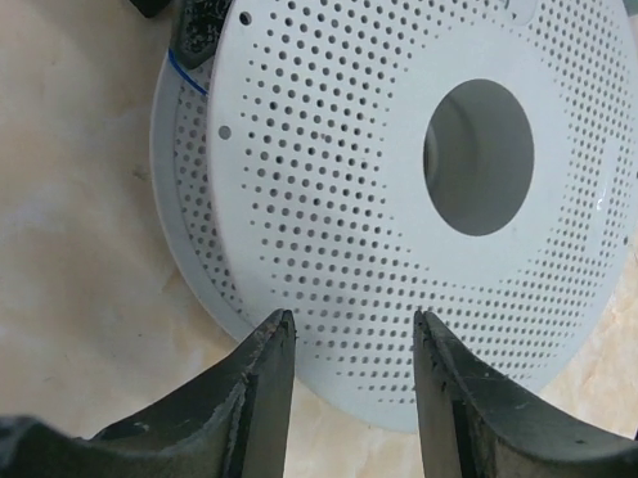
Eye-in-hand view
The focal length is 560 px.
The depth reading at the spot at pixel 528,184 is 205 mm.
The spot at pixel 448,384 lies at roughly 96 mm from the camera.
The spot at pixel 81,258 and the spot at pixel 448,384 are 158 mm apart.
